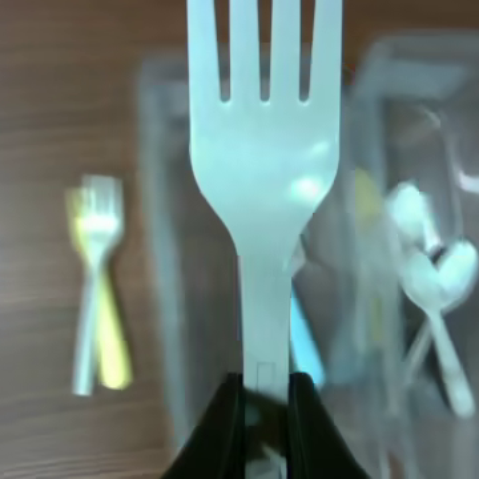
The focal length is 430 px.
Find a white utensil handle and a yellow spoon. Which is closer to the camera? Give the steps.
White utensil handle: pixel (461, 398), depth ≈ 38.4 cm
Yellow spoon: pixel (112, 347), depth ≈ 33.8 cm
Comparison: 33.8 < 38.4
Answer: yellow spoon
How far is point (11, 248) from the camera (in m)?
0.34
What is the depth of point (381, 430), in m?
0.38
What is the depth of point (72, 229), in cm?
34.4
